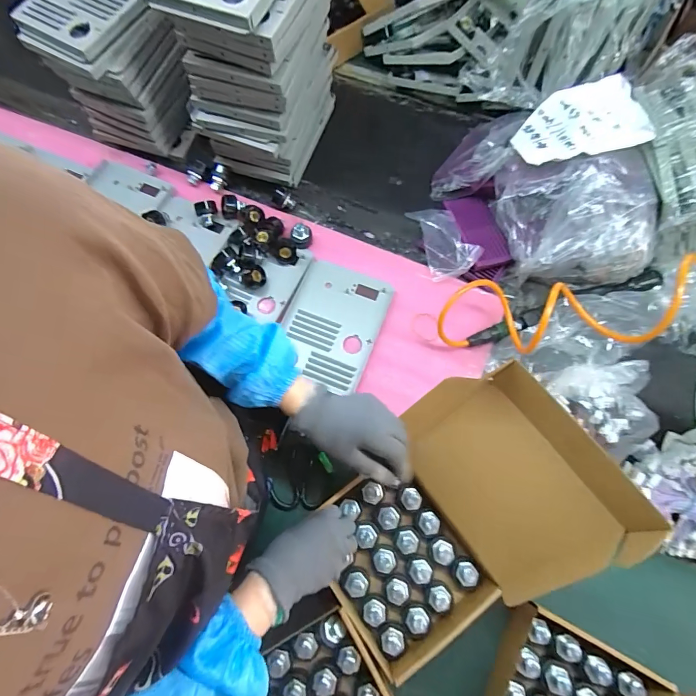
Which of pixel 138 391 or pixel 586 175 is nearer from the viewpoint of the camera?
pixel 138 391

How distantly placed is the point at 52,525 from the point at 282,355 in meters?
0.290

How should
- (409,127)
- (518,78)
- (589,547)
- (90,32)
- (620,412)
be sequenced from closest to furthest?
(589,547) → (620,412) → (90,32) → (518,78) → (409,127)

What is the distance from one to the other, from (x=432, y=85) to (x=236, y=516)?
85.6 cm

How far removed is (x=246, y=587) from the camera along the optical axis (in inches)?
15.99

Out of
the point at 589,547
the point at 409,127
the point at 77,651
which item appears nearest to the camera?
the point at 77,651

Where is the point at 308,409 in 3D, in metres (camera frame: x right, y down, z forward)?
(-0.046, 0.070, 0.458)

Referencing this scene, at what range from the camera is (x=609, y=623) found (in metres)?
0.514

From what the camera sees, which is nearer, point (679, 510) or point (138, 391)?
point (138, 391)

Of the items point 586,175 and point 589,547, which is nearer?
point 589,547

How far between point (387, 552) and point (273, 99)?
65.4cm

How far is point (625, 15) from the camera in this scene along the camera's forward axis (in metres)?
0.573

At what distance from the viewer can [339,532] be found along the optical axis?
48.2 centimetres

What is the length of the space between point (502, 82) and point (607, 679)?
890mm

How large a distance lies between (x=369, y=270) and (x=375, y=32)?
53.6cm

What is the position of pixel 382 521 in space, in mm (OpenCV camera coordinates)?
(47, 234, 540)

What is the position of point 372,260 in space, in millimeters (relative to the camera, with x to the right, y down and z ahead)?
(43, -154, 707)

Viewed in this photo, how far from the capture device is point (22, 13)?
2.029ft

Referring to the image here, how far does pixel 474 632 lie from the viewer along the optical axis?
1.746ft

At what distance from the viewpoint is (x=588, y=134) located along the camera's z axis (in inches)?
23.35

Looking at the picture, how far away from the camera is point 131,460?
22.9 centimetres

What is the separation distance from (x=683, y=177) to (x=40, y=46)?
0.994m

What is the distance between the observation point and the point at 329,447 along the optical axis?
46.0 cm
